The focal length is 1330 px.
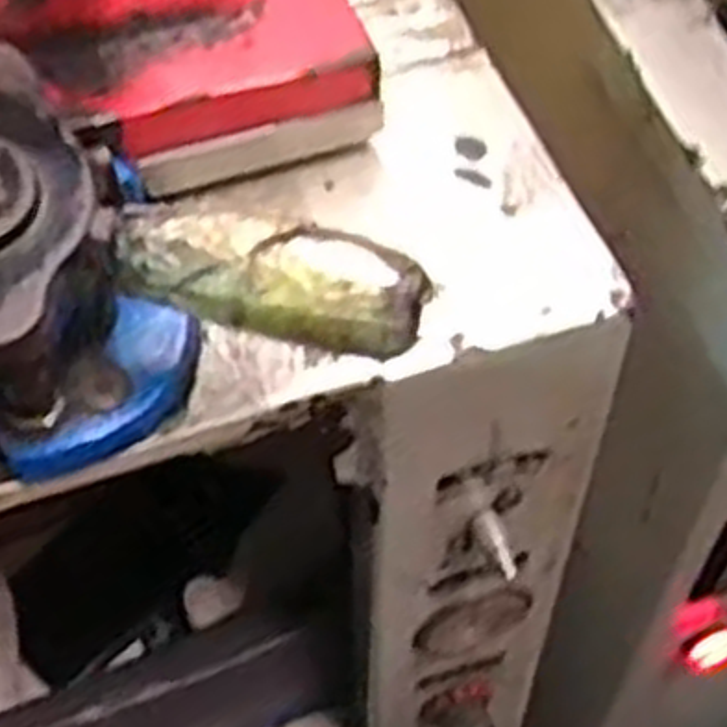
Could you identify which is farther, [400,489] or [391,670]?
[391,670]

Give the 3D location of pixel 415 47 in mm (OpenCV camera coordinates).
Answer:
(20, -121, 522)

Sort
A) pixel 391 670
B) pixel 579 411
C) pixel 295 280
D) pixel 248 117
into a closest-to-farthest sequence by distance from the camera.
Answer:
pixel 295 280, pixel 248 117, pixel 579 411, pixel 391 670

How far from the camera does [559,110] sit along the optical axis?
584 millimetres

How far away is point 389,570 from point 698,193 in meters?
0.199

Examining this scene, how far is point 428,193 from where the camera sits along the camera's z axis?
0.484 m

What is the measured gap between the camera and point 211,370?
17.13 inches

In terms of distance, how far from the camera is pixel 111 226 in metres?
0.380

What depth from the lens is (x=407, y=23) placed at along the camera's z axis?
1.732ft

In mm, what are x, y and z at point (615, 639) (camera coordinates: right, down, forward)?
(183, 200, 954)

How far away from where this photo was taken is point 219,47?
45.3 cm

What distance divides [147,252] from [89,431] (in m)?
0.064

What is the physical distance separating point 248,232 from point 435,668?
339 mm

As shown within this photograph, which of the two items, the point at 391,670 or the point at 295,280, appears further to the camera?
the point at 391,670

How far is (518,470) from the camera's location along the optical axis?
51.7cm

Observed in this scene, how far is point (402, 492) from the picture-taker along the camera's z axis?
49.4 cm

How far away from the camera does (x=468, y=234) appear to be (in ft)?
1.551

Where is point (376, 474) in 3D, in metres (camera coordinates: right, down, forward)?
(0.005, 0.040, 0.485)

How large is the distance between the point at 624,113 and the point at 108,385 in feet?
0.812

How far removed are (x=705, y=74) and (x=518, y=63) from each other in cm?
11.3

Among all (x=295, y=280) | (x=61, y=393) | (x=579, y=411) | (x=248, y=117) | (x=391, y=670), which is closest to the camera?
(x=295, y=280)

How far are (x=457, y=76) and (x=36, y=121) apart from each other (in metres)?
0.178

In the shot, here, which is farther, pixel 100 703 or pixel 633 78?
pixel 100 703
